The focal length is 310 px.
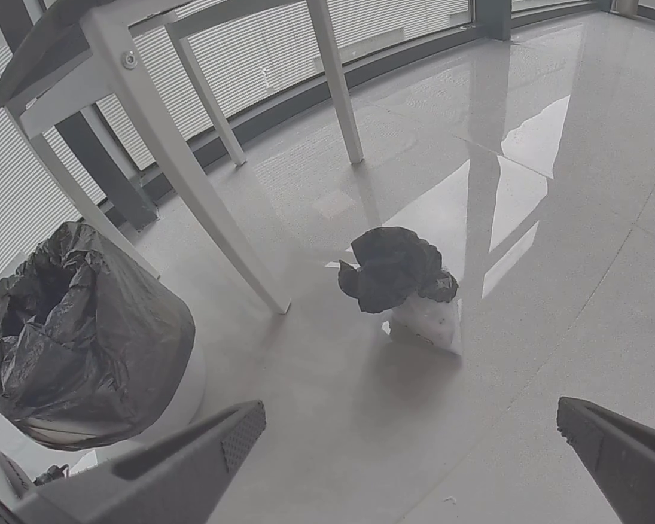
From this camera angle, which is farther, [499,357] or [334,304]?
[334,304]

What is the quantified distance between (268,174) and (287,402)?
52.6 centimetres

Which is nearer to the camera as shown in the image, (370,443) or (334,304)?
(370,443)

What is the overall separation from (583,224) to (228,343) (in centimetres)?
60.3

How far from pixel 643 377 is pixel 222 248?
0.538 metres

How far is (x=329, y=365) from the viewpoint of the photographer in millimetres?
397

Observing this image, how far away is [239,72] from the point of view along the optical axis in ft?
2.675

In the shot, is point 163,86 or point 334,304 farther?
point 163,86

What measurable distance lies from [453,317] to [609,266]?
10.61 inches

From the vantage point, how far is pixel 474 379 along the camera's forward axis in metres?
0.320

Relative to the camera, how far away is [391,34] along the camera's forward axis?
0.956m

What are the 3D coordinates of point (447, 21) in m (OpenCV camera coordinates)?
(0.447, -1.020, 1.013)

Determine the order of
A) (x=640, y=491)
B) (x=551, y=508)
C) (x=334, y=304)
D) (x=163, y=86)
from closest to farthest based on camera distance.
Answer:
(x=640, y=491), (x=551, y=508), (x=334, y=304), (x=163, y=86)

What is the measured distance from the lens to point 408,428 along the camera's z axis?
1.036ft

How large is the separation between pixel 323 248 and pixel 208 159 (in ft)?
1.685

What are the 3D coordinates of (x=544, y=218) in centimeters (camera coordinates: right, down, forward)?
(35.4, -7.3, 42.0)

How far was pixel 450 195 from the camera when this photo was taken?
1.690ft

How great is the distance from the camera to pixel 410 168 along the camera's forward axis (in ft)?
1.947

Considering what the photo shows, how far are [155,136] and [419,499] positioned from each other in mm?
434

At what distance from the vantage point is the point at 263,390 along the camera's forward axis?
40.7cm

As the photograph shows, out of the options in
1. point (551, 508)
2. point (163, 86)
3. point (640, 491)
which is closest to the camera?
point (640, 491)

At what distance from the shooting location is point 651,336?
24.9 cm

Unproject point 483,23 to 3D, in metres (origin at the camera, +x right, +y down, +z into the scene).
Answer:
(0.620, -1.063, 1.007)
